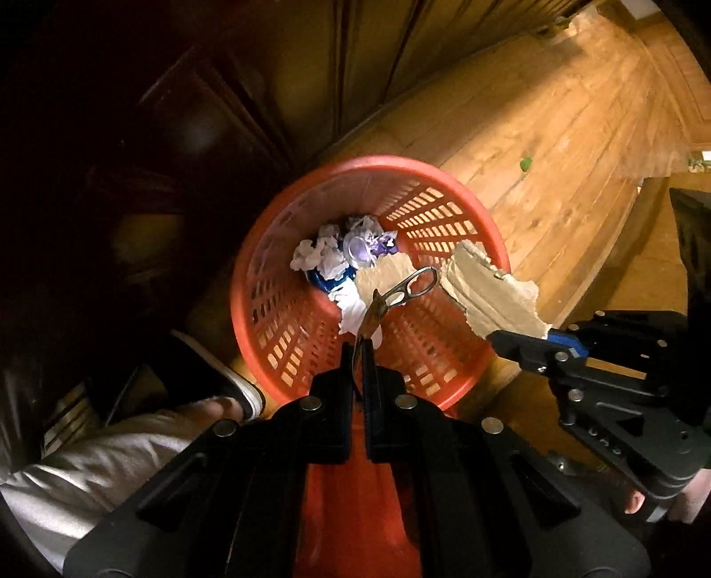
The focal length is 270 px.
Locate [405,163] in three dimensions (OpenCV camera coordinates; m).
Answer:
(0.041, -0.099, 0.203)

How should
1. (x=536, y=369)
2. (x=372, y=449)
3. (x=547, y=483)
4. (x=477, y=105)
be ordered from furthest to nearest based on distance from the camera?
(x=477, y=105) > (x=536, y=369) > (x=372, y=449) > (x=547, y=483)

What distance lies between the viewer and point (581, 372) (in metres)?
0.09

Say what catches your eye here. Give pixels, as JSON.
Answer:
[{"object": "wood floor", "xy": [555, 134]}, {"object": "red basket", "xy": [266, 285]}, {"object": "scissors", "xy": [377, 307]}]

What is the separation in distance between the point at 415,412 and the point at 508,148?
48.2cm

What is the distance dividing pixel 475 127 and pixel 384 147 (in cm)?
16.9

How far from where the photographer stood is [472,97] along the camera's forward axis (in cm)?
35.7

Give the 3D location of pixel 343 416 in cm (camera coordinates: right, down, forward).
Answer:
(-0.4, 4.0, 7.7)

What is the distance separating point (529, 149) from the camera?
0.38 meters

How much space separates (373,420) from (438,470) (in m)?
0.03

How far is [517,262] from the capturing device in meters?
0.42

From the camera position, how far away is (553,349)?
4.63 inches

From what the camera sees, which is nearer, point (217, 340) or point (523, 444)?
point (523, 444)

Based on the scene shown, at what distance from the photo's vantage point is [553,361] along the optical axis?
0.375 ft

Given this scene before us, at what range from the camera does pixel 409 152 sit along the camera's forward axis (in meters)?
0.37

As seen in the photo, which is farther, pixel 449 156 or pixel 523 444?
pixel 449 156

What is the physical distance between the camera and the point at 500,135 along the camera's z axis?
14.73 inches

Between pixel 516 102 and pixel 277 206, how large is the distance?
19.16 inches
